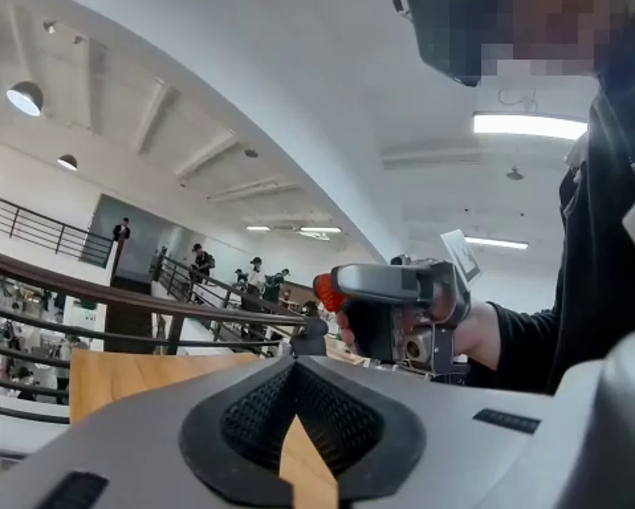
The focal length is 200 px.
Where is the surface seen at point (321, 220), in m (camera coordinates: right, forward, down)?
(0.100, 4.822, -0.814)

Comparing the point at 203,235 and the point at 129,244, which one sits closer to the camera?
the point at 129,244

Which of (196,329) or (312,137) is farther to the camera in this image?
(196,329)

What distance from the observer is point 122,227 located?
3515 mm

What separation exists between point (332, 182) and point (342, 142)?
0.461 m

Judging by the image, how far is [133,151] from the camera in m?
3.298

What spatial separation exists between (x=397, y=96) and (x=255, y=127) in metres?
1.653

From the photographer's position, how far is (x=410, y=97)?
5.555 ft

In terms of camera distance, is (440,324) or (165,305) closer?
(440,324)

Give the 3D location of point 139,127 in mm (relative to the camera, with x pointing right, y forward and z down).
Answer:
(-3271, 2638, -2476)

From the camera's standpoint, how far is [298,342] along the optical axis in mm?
1325

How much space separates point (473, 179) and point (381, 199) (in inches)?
54.70

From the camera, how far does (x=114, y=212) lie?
10.947 ft

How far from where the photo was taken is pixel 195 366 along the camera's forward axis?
2.317 feet

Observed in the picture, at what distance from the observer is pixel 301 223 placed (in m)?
4.951

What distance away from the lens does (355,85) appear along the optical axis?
1.703m

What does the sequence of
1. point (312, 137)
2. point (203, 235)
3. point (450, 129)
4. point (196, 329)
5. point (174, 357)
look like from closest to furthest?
point (174, 357) < point (312, 137) < point (450, 129) < point (196, 329) < point (203, 235)

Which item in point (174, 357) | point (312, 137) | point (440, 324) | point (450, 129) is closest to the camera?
point (440, 324)

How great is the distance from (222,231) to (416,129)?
207.60 inches

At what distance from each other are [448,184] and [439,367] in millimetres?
3279

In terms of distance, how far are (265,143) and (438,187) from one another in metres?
2.743

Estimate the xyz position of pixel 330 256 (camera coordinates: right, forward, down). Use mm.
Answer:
(340, 5134, 52)

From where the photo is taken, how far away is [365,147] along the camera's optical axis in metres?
2.122
